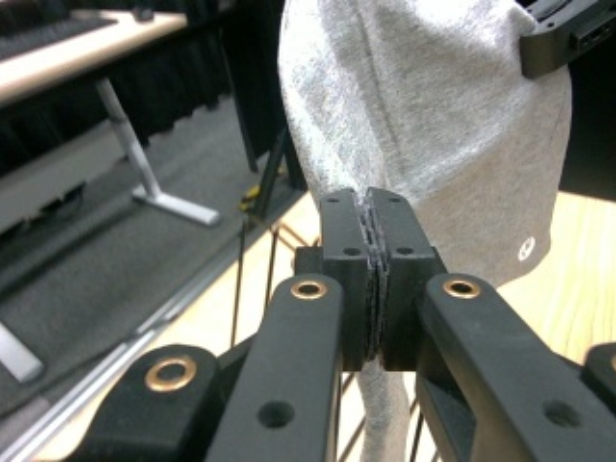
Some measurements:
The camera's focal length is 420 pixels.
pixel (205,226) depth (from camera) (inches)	66.6
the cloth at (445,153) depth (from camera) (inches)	7.1
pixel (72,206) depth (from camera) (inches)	76.5
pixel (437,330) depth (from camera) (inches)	2.8
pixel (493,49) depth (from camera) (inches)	6.9
